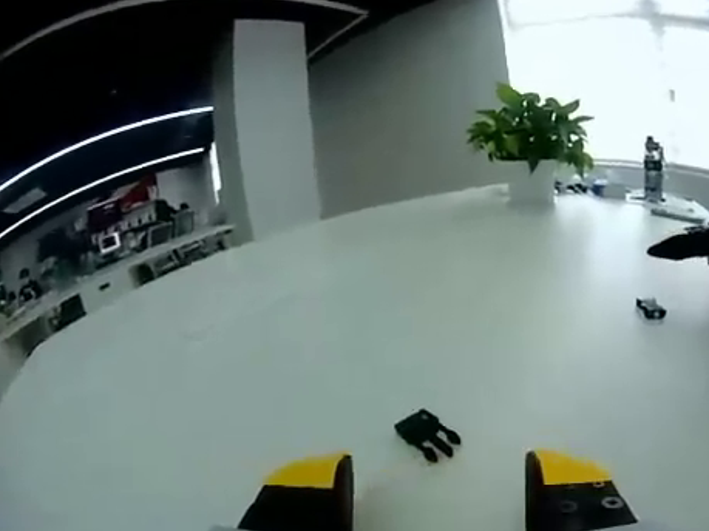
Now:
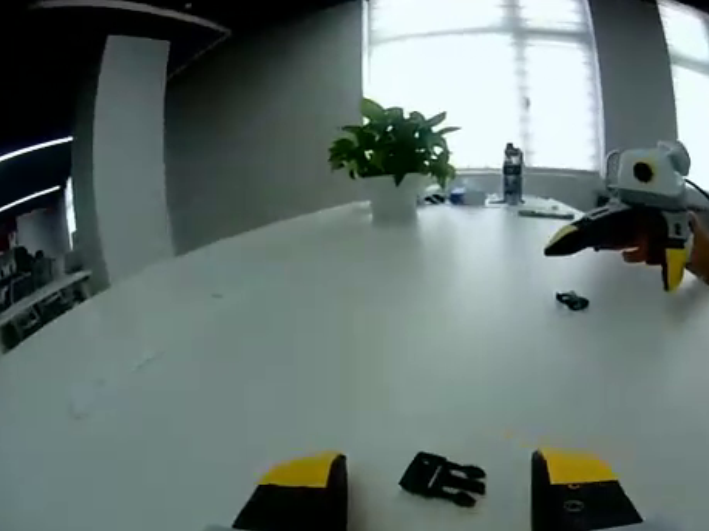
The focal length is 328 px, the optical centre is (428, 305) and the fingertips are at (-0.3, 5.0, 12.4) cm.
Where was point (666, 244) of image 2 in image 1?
out of view
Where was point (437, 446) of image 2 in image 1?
[441, 410]
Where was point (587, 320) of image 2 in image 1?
[664, 332]
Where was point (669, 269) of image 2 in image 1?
out of view
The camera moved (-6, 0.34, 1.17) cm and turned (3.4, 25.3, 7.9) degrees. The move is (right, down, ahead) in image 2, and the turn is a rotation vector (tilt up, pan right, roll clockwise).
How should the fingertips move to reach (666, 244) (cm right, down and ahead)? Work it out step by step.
Match in image 1: out of view, so can't triangulate
Estimated depth ≈ 23.5 cm
Right of the camera ≈ 21.4 cm
Down from the camera ≈ -5.5 cm
From the fingertips = (right, down, depth) - fingertips = (21.4, -5.5, 23.5) - (-0.3, 5.0, 12.4) = (21.7, -10.5, 11.1) cm
Would the fingertips close on that exact spot? no
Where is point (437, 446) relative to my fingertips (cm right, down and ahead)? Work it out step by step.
Match in image 1: (441, 410)
Lens distortion: small
With the camera's turn undone = (441, 410) rotated by (-3.4, -25.3, -7.9) degrees = (306, 449)
Disparity in x = 306 - 437 = -131 px
Pixels from centre = 306 - 428 = -122 px
Depth = (focal length × move right - pixels from centre × move ahead) / disparity = (328 × (-6) - (-122) × 1.17) / (-131) = (-1968 - (-142.74)) / (-131) = -1825.26 / (-131) = 13.9 cm
Right of the camera ≈ 0.4 cm
Down from the camera ≈ 6.4 cm
From the fingertips = (right, down, depth) - fingertips = (0.4, 6.4, 13.9) - (-0.3, 5.0, 12.4) = (0.7, 1.4, 1.5) cm
Would the fingertips close on that exact spot? no
